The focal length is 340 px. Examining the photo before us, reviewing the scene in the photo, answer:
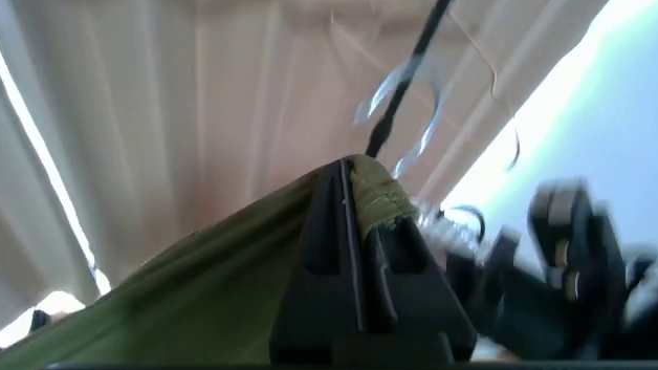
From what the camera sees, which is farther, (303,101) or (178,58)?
(303,101)

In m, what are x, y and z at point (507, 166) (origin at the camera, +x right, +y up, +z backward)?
(0.716, 0.076, -1.366)

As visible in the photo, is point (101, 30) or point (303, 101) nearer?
point (101, 30)

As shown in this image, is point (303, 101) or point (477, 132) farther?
point (477, 132)

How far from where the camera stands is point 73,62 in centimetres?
54.8

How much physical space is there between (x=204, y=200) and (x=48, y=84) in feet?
1.56

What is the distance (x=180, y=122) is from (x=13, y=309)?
0.75 m

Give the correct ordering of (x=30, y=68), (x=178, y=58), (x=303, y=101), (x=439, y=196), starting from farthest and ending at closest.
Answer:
(x=439, y=196) → (x=303, y=101) → (x=178, y=58) → (x=30, y=68)

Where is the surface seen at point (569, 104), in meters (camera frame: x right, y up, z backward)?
(0.815, 0.274, -1.154)

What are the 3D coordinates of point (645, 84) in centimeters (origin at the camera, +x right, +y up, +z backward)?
(88.3, 28.0, -95.4)

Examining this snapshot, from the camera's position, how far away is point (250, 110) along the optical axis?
2.362ft

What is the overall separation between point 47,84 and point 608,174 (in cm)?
148.6

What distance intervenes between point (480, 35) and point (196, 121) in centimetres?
72.7

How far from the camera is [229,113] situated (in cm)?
73.4

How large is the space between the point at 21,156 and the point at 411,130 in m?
0.94

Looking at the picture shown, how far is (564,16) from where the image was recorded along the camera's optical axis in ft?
3.10

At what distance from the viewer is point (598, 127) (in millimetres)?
1115

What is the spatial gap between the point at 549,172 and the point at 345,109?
0.87 meters

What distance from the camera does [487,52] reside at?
3.054 feet

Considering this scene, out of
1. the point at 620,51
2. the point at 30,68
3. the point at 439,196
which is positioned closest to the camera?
the point at 30,68

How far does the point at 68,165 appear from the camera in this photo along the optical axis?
63.8 cm

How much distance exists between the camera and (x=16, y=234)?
0.79m

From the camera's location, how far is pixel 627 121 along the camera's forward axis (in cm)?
102.3
